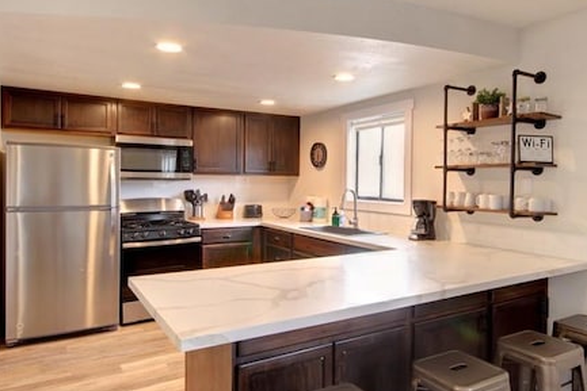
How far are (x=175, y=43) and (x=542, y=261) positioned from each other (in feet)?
7.93

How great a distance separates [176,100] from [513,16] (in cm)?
309

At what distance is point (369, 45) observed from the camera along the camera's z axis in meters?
2.44

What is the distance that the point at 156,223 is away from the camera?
439 centimetres

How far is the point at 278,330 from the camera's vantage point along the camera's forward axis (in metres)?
1.50

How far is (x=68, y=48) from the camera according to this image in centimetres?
265

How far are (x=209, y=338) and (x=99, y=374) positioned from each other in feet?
7.16

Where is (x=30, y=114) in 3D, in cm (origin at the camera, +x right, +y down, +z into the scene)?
(-230, -72, 403)

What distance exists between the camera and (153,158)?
4523mm

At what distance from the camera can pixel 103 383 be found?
2.97m

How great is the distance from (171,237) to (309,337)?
2768mm

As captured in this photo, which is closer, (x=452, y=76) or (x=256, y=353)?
(x=256, y=353)

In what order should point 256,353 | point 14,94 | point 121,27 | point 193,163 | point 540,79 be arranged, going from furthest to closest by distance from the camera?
1. point 193,163
2. point 14,94
3. point 540,79
4. point 121,27
5. point 256,353

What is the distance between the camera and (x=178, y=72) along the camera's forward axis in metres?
3.20

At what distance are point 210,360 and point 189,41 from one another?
1.65 meters

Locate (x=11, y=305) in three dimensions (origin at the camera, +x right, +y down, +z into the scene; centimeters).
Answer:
(-217, 85, 357)

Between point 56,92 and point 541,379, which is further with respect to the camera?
point 56,92

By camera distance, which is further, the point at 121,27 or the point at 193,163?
the point at 193,163

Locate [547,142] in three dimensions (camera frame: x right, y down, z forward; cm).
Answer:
(154, -32, 261)

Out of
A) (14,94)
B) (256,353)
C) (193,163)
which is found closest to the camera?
(256,353)

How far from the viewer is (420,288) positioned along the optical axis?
6.24 ft

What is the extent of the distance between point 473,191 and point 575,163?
0.76m

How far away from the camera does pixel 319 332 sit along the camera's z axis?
177 centimetres
